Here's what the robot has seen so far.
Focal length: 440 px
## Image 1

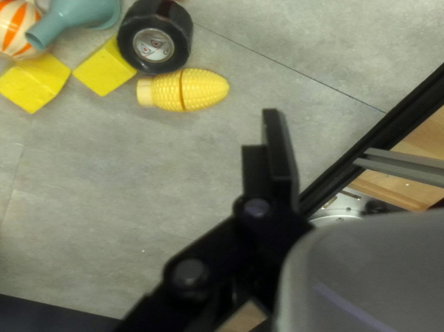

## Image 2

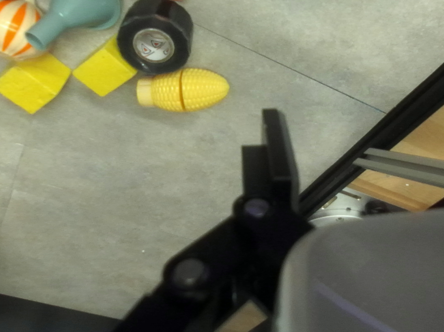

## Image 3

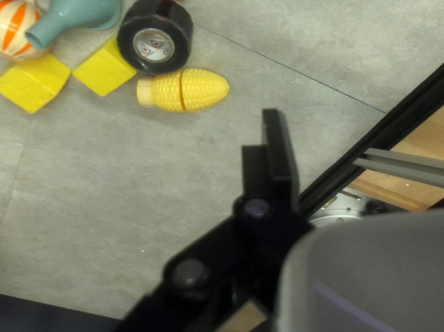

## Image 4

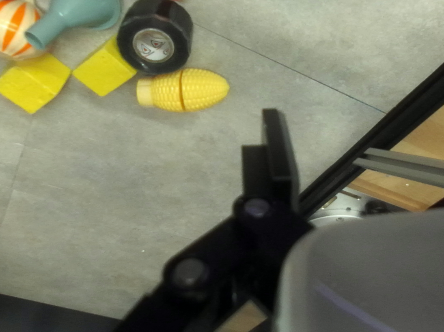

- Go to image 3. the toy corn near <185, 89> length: 79 mm
